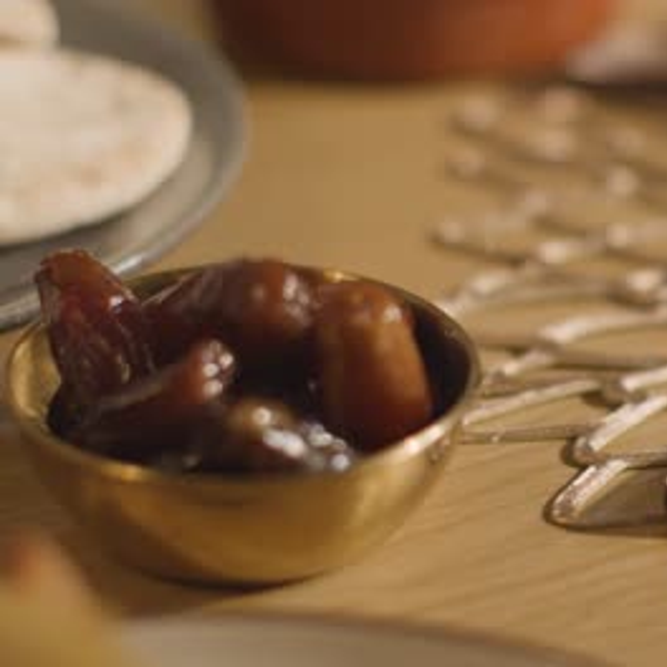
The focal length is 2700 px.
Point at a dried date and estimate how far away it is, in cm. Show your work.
Location: (370, 365)
Endpoints: (349, 284), (387, 443)
Size in pixels = √((387 − 349)² + (443 − 284)²) = 163 px
True size ≈ 3.2 cm
Depth = focal length × true size / size in pixels = 2700 × 3.2 / 163 = 53.0 cm
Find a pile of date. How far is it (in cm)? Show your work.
Location: (233, 367)
Endpoints: (51, 347), (430, 387)
Size in pixels = √((430 − 51)² + (387 − 347)²) = 381 px
True size ≈ 7.6 cm
Depth = focal length × true size / size in pixels = 2700 × 7.6 / 381 = 53.9 cm
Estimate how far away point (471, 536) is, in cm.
57.5
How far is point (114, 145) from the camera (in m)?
0.680
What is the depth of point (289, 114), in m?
0.832
